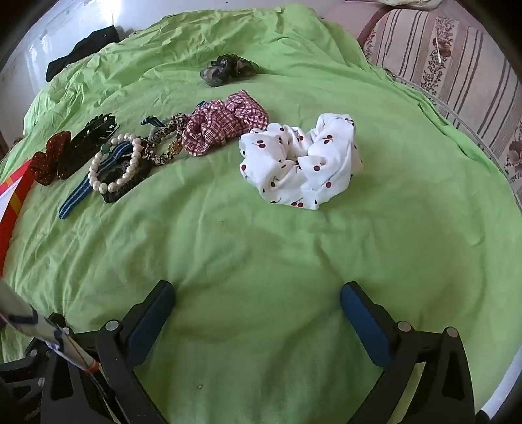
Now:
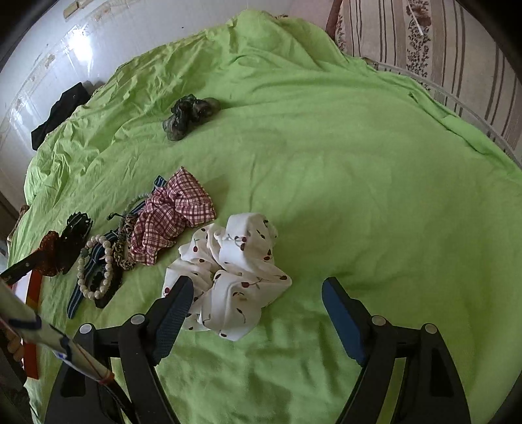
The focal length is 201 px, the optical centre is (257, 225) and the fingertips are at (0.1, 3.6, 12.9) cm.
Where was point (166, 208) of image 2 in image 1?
[227, 112]
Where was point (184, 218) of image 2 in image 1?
[243, 123]
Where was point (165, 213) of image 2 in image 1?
[225, 115]
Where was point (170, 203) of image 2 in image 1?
[229, 110]
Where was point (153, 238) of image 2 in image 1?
[213, 129]
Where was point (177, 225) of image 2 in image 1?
[235, 127]
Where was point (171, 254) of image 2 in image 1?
[224, 150]
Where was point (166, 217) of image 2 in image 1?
[227, 117]
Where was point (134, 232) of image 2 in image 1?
[190, 121]
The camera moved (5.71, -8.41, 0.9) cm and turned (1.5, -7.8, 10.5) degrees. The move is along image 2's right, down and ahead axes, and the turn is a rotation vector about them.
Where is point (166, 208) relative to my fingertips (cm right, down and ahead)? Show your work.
In image 1: (227, 112)
Lens distortion: too large to triangulate
Estimated depth ≈ 16.6 cm
Right of the camera ≈ -8.1 cm
Down from the camera ≈ -1.5 cm
Offset = (right, down, depth) - fingertips = (-8.1, -1.5, 16.6) - (0.1, 3.6, 12.9) = (-8.2, -5.1, 3.7) cm
Between the fingers? no
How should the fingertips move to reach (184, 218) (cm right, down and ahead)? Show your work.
In image 1: (243, 123)
Lens distortion: too large to triangulate
Estimated depth ≈ 16.9 cm
Right of the camera ≈ -6.4 cm
Down from the camera ≈ -0.6 cm
Offset = (right, down, depth) - fingertips = (-6.4, -0.6, 16.9) - (0.1, 3.6, 12.9) = (-6.5, -4.2, 4.0) cm
Between the fingers? no
